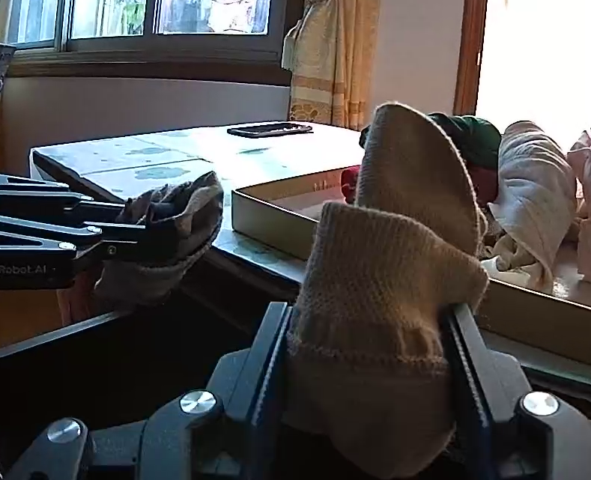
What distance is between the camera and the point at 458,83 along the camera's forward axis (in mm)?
1244

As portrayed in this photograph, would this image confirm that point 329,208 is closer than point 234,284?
Yes

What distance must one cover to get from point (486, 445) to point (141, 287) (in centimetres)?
22.2

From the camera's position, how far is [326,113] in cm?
129.4

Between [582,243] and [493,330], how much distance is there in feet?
0.391

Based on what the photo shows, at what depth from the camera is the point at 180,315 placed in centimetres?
36.2

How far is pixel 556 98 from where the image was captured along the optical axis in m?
2.468

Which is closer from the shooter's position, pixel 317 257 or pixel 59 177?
pixel 317 257

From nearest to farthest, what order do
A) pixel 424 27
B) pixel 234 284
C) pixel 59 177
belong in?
pixel 234 284 → pixel 59 177 → pixel 424 27

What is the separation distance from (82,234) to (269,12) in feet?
4.639

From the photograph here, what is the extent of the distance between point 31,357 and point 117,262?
0.145 metres

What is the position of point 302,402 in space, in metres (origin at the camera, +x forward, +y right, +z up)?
(0.097, 0.001, -0.036)

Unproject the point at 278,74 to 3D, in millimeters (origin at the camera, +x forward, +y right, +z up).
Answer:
(1360, -62, 507)

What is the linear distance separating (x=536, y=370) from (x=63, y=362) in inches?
12.73

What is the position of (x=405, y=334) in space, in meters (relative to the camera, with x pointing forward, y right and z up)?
(0.092, 0.022, -0.020)

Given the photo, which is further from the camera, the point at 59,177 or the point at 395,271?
the point at 59,177

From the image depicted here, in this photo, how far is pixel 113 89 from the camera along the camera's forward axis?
1601 millimetres

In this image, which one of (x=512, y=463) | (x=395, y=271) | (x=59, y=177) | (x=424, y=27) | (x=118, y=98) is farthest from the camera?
(x=118, y=98)

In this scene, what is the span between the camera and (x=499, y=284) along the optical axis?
21.4cm

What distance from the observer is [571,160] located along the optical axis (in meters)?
0.309

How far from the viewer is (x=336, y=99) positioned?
4.190 feet

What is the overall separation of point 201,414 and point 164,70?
63.58 inches

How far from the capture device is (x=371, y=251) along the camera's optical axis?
98mm
